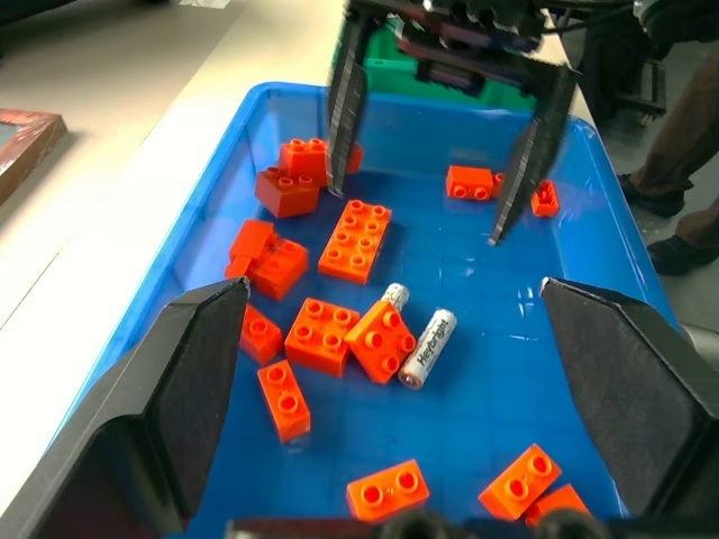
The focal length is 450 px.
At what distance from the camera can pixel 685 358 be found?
0.07 meters

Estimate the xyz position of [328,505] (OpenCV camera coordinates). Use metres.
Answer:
(-0.013, 0.092, 0.173)

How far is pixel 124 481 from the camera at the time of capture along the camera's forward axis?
58mm

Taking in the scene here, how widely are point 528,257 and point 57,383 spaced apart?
259 millimetres

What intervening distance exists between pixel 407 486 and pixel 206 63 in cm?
40.7

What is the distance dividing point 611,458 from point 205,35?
50.9 cm

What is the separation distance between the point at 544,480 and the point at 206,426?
0.14m

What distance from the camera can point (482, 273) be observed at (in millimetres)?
257

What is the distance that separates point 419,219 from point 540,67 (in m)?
0.13

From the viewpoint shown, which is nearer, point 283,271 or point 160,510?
point 160,510

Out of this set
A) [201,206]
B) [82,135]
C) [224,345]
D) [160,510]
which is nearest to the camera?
[160,510]

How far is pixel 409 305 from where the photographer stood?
0.784ft

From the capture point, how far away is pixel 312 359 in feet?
0.67

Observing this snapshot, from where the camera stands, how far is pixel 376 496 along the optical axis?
0.531 ft

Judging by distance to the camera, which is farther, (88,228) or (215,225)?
(88,228)

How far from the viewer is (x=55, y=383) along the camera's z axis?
20.2 cm

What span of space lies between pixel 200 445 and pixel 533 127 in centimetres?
16.1

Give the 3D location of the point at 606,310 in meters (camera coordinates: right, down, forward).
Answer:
(0.044, 0.007, 0.080)

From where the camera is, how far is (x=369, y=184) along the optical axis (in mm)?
303

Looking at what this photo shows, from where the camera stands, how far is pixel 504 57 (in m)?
0.17

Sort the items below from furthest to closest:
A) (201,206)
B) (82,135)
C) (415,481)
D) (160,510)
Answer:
(82,135), (201,206), (415,481), (160,510)

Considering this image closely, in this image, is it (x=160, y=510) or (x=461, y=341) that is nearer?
(x=160, y=510)

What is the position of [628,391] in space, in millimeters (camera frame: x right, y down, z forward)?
(44, 20, 72)
